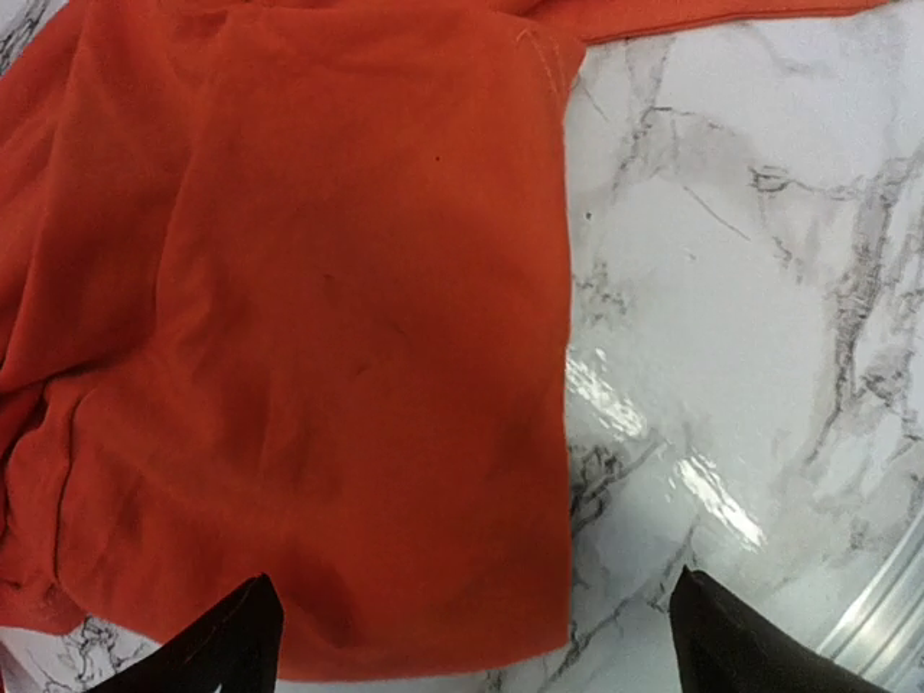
Distance from the jaw tips to the orange cloth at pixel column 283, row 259 along the approach axis? Answer in a sentence.
Projected onto the approach axis, the distance from the fingertips to the orange cloth comes to 37 mm.
Move the jaws to point at the orange cloth: how far each way? Answer in a sentence.
The lateral and vertical move bringing the gripper in line with the orange cloth is 42 mm left and 65 mm up.
